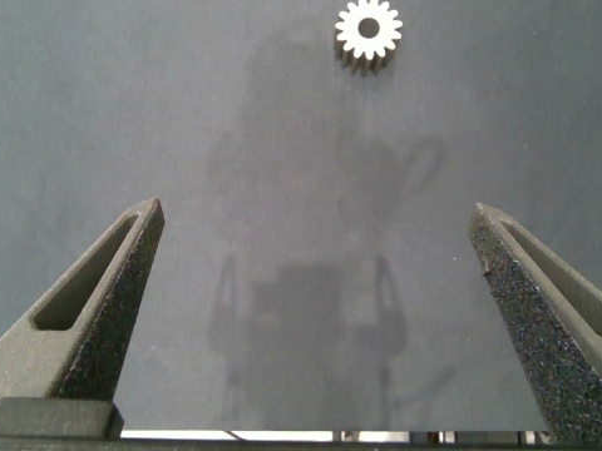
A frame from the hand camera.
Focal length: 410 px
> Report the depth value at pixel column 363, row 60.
10.9in.
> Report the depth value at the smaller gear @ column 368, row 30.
10.8in.
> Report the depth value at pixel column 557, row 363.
3.4in.
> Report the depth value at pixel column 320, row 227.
11.0in.
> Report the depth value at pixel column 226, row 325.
10.9in.
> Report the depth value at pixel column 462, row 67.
11.3in.
